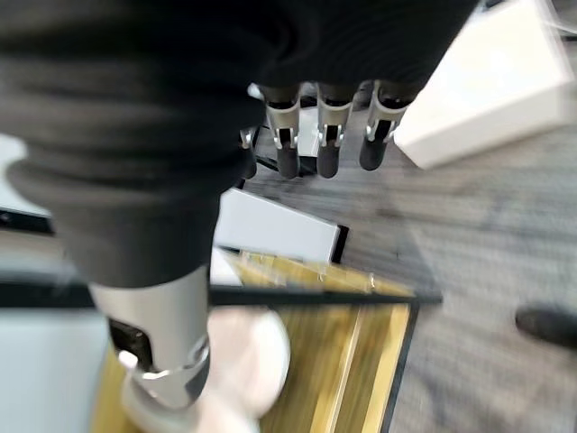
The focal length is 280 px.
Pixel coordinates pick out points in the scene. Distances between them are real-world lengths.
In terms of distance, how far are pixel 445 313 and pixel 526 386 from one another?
0.533ft

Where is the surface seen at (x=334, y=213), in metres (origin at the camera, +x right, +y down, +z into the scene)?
(0.172, -0.048, 0.851)

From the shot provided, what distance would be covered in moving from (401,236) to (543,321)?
0.955ft

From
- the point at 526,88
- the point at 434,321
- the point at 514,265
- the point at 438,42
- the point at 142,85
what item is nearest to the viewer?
the point at 142,85

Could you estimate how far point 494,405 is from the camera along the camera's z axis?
0.496 meters

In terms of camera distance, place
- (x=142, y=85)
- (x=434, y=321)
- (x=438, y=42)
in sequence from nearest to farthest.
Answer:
(x=142, y=85)
(x=438, y=42)
(x=434, y=321)

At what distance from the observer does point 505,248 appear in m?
0.532

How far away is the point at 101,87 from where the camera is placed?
0.040 meters

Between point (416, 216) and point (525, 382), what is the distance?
1.180 ft

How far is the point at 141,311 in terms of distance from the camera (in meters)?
0.057

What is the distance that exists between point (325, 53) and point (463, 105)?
0.572 metres

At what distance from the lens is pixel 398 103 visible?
12.0 centimetres

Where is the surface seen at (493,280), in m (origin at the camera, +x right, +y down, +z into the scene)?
(0.408, 0.096, 0.535)

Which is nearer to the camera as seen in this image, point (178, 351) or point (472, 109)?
point (178, 351)

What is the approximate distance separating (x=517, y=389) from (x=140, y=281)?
2.177ft

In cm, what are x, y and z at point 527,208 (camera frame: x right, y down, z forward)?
(45.9, -3.7, 51.8)

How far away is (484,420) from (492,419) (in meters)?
0.013

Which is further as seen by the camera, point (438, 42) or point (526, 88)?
point (526, 88)

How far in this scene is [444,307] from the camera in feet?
1.915

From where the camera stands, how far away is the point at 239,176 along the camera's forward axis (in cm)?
6.2

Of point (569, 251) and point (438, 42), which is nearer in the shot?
point (438, 42)

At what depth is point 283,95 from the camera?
0.116 meters

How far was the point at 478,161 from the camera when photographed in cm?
59.2
